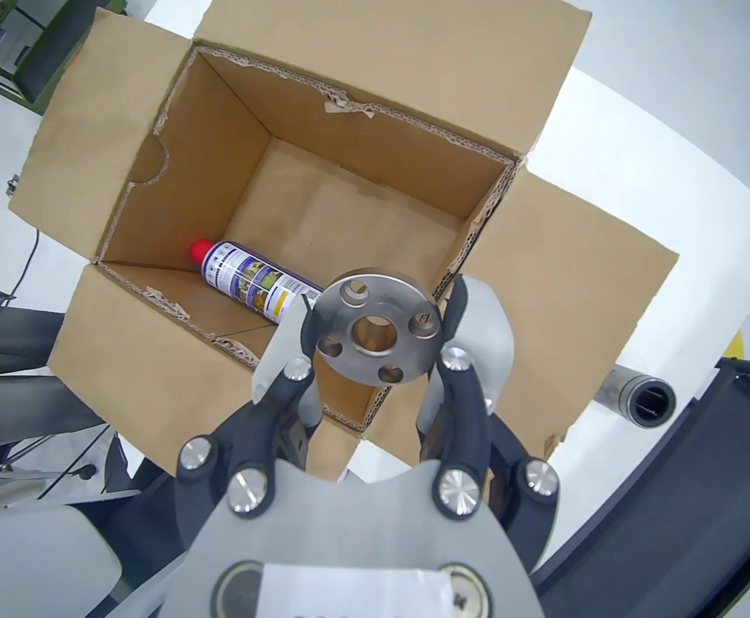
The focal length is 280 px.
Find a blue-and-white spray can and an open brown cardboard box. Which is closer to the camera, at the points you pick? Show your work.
Blue-and-white spray can: at (258, 277), depth ≈ 32.5 cm
Open brown cardboard box: at (351, 193), depth ≈ 36.6 cm
Compare the depths: 32.5 < 36.6
Closer: blue-and-white spray can
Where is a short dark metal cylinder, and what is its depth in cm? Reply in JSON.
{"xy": [638, 398], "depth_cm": 27.2}
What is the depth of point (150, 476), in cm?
71.1
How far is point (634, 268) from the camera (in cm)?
17.7
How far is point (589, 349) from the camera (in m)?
0.184
